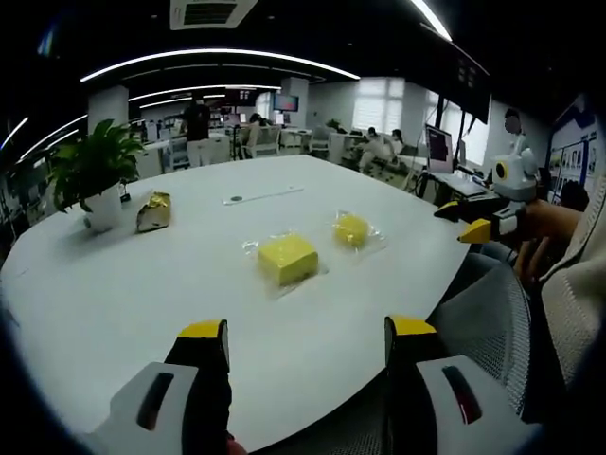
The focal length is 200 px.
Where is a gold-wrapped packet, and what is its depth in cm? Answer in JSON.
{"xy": [154, 213], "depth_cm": 41.9}
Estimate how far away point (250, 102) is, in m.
3.06
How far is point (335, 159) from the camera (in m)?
4.38
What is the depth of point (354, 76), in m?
4.45
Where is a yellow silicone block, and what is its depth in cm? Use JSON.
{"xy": [289, 258], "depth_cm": 33.4}
